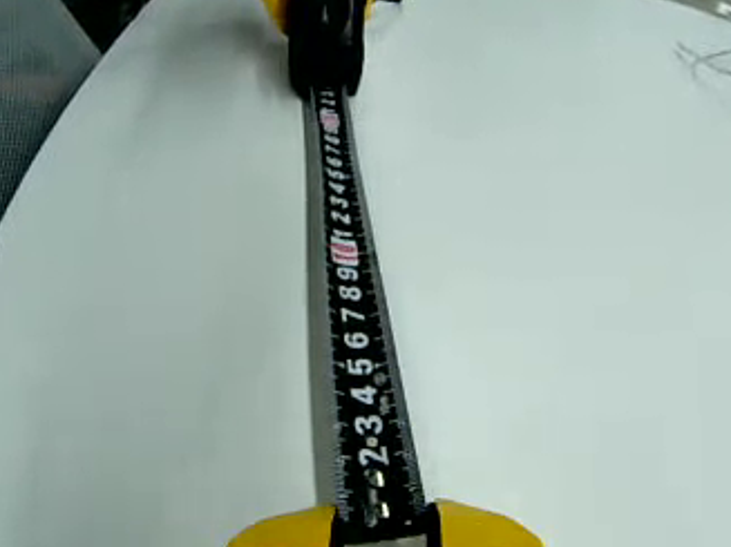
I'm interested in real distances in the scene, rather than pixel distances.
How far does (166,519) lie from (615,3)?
601mm

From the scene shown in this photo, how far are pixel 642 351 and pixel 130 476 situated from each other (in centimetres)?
19.0

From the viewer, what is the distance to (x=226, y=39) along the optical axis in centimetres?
33.6

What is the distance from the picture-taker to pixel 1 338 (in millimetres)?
158

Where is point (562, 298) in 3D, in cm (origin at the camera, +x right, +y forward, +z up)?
(7.8, 17.6, -1.0)

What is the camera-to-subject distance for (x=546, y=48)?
0.32 metres

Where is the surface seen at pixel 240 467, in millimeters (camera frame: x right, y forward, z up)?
(-39, 135, -60)

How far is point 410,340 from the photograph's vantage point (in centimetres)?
16.5

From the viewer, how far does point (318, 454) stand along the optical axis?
0.14m

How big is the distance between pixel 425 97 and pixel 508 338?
16.2cm

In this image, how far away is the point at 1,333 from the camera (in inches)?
6.26

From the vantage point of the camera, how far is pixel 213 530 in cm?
12.2

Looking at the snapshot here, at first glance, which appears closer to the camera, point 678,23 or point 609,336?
point 609,336

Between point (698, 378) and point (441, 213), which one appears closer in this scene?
point (698, 378)

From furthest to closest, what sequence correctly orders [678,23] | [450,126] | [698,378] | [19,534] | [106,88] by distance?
[678,23]
[106,88]
[450,126]
[698,378]
[19,534]

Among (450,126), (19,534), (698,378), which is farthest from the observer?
(450,126)

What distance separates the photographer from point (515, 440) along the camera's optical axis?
142 millimetres

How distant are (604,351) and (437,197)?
0.324ft

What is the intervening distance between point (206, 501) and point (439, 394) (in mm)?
83

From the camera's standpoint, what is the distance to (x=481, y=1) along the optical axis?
39.3cm

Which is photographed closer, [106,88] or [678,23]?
[106,88]

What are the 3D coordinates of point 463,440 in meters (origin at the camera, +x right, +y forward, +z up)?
(0.031, 0.142, -0.053)

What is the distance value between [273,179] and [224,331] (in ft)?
0.27
